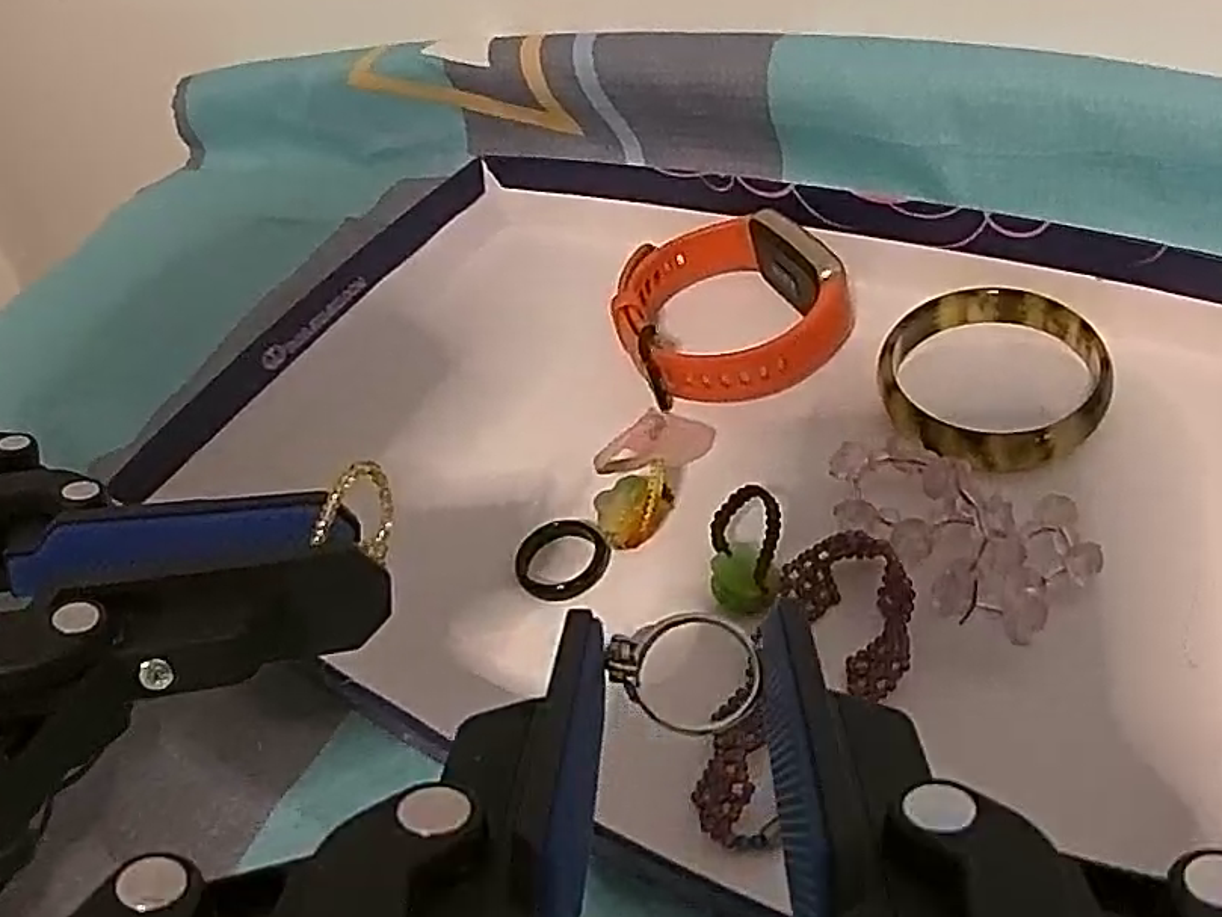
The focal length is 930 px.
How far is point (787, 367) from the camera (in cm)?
24.2
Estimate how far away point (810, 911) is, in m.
0.073
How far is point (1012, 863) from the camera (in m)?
0.070
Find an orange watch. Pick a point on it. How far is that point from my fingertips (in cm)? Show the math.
Where the fingertips would meet: at (685, 664), depth ~ 12.9 cm
Orange watch: at (768, 247), depth ~ 27.1 cm
Ahead = object depth - fingertip depth = 27.1 - 12.9 = 14.2 cm
Right of the fingertips ~ 2.6 cm
Down from the fingertips ~ -8.5 cm
Straight-line distance = sqrt(ahead**2 + right**2 + down**2) = sqrt(14.2**2 + 2.6**2 + (-8.5)**2) = 16.8 cm
